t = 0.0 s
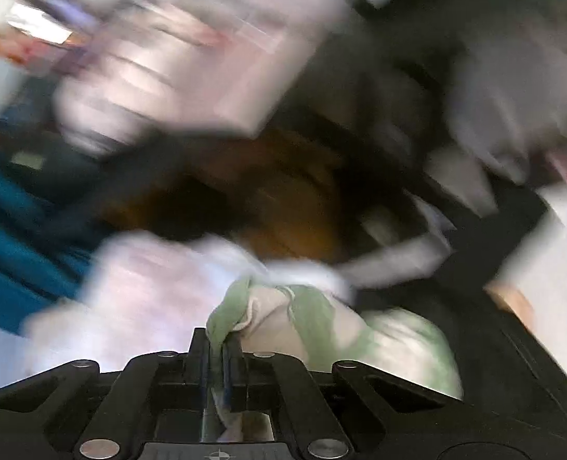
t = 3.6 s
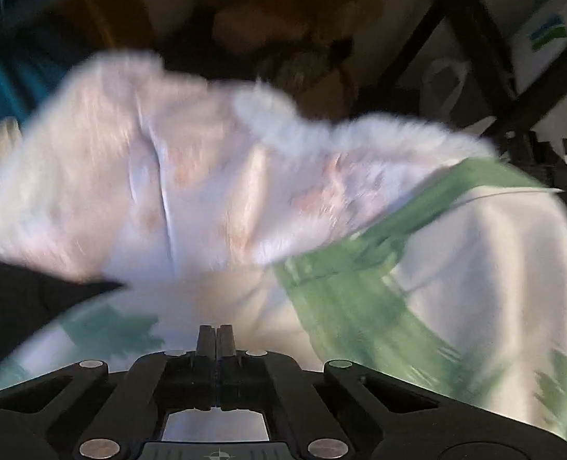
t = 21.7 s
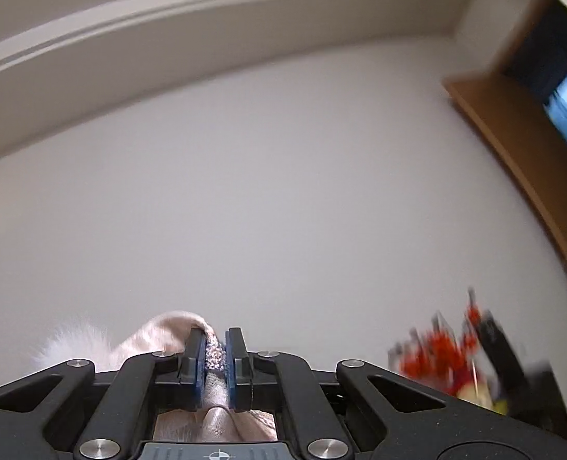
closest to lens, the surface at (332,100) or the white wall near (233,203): the white wall near (233,203)
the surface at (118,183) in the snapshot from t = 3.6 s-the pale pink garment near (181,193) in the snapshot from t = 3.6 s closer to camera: the pale pink garment near (181,193) in the snapshot from t = 3.6 s
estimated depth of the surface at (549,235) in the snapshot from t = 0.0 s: 32.5cm
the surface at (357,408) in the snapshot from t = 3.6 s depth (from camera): 7.2cm
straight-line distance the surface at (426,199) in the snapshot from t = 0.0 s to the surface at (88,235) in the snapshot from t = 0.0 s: 56.3cm
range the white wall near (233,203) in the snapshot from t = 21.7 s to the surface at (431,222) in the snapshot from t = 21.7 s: 77.4cm
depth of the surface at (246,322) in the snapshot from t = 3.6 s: 19.3cm
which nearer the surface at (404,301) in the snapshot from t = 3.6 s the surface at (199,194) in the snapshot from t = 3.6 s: the surface at (404,301) in the snapshot from t = 3.6 s
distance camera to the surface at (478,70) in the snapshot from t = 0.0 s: 55.6cm
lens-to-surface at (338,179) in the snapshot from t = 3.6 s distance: 22.9cm
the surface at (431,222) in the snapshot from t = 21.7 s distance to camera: 147.2cm
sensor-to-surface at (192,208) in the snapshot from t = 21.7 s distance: 124.3cm
